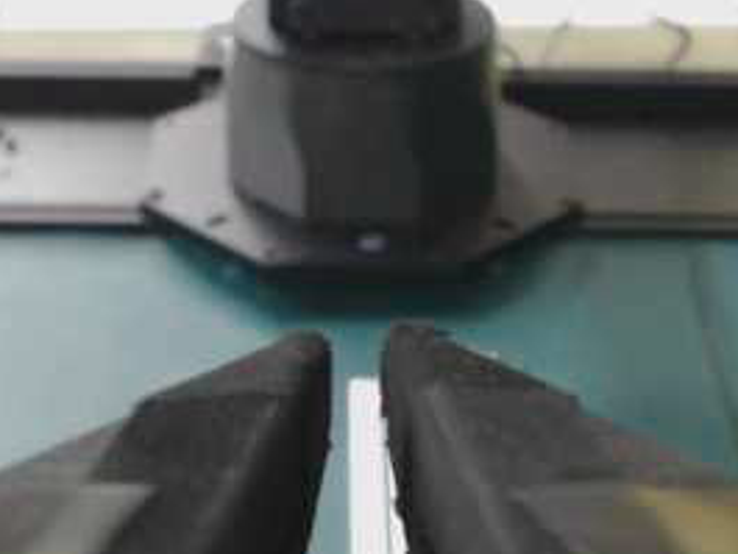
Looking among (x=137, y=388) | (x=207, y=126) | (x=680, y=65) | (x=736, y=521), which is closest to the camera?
(x=736, y=521)

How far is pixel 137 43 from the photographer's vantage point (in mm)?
1083

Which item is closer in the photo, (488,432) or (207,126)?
(488,432)

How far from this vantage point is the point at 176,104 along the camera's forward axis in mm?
947

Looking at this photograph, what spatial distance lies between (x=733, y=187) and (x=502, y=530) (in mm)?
802

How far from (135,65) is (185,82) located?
3.6 cm

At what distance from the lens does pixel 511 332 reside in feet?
2.482

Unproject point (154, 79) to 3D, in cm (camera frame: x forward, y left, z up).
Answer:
(94.4, 11.1, 10.3)

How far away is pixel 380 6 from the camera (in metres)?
0.762

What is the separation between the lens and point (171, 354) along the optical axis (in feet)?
2.408

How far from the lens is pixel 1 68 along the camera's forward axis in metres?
0.953

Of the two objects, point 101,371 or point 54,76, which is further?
point 54,76

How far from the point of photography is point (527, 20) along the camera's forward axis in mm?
1096

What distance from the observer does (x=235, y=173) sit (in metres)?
0.832

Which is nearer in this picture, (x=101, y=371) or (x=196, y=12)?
(x=101, y=371)

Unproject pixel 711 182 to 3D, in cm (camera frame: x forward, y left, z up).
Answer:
(88.8, -16.8, 4.6)

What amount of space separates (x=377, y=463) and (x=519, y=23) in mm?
973

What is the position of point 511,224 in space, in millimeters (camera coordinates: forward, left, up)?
(817, -64, 24)

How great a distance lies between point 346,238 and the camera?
2.625 feet

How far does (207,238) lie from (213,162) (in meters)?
0.071

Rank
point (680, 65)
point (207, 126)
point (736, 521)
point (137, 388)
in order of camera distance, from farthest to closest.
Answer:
point (680, 65)
point (207, 126)
point (137, 388)
point (736, 521)

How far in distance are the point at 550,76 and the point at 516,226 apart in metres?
0.166
